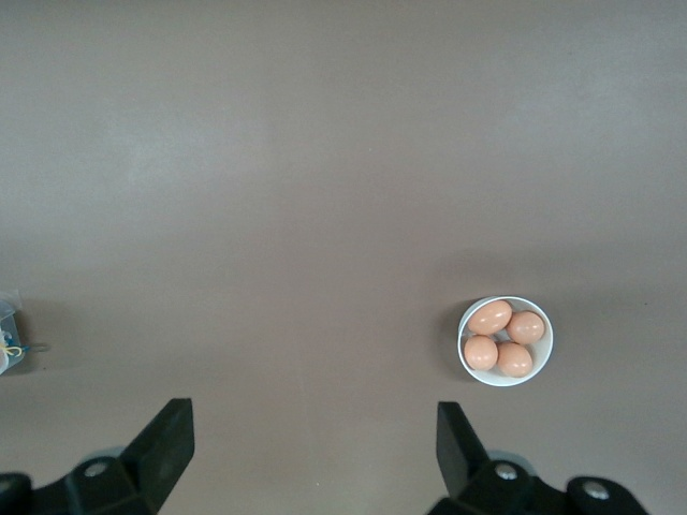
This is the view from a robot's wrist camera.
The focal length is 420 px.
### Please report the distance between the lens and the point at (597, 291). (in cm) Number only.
54.9

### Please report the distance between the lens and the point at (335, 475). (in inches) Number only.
23.9

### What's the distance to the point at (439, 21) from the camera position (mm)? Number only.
493

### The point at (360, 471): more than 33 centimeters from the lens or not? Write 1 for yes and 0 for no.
1

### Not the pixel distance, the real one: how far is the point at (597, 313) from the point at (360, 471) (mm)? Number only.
400

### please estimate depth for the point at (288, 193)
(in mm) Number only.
535

